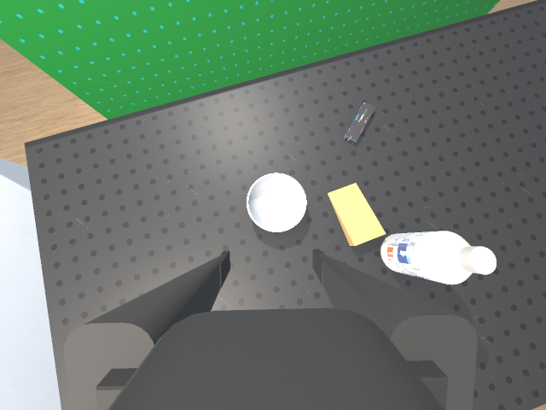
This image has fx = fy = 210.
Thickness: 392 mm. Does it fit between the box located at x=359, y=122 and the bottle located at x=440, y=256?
No
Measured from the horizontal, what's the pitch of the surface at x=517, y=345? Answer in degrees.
0
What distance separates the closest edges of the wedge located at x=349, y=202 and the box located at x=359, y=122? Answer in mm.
78
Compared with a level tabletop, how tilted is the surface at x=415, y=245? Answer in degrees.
90
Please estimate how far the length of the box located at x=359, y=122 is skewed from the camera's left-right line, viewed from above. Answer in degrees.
59
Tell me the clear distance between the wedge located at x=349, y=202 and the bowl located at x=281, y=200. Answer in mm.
57
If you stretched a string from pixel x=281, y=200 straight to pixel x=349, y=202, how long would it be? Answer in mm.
124
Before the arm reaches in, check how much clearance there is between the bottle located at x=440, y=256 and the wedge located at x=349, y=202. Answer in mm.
13
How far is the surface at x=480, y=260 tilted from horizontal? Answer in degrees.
0
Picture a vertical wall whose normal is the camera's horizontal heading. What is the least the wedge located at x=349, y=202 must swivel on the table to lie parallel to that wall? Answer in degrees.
69
